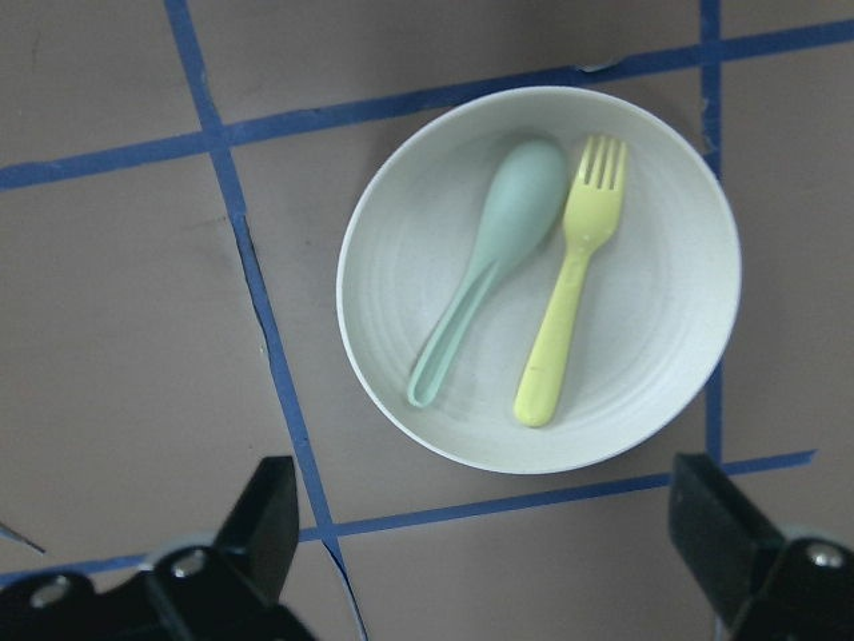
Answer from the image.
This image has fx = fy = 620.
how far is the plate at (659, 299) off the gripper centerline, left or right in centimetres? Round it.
right: 10 centimeters
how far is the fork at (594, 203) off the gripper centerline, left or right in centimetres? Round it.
right: 6 centimeters
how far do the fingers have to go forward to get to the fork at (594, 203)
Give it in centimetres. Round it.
16 centimeters
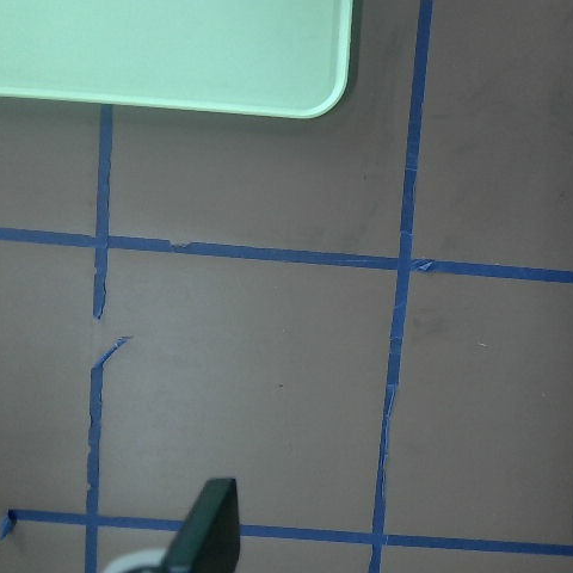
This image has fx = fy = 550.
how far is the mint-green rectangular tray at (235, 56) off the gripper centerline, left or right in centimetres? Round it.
left: 11 centimeters
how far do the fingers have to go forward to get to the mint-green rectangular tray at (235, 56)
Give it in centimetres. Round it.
29 centimeters
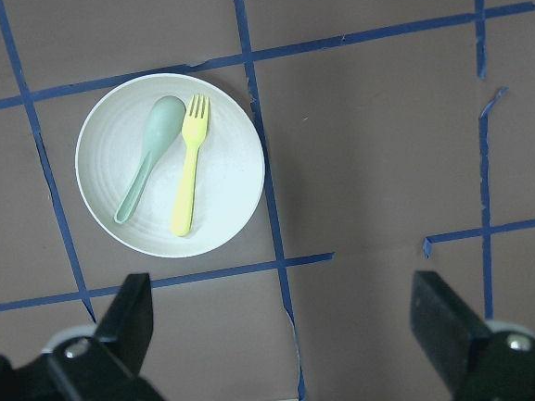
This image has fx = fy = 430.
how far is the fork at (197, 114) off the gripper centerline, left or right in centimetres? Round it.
left: 7 centimeters
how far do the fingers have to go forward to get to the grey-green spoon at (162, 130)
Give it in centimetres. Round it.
30 centimeters
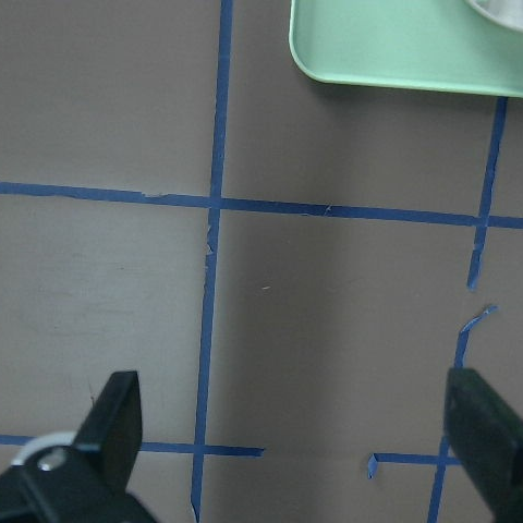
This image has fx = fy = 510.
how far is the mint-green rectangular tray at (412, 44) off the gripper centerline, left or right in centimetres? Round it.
right: 11 centimeters
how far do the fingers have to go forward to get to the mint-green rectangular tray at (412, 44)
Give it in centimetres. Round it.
31 centimeters
